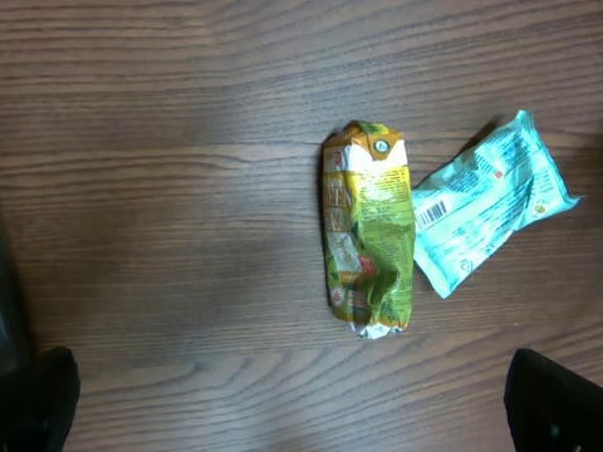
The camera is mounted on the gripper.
Along the viewing direction, how far away is the spot at pixel <400, 343>?
33.1 centimeters

Next, the distance between the spot at pixel <293, 345> and the spot at pixel <148, 416>.
12.2 centimeters

Which object, the spot at pixel <293, 345> or the spot at pixel <69, 176>, has more distance to the camera?
the spot at pixel <293, 345>

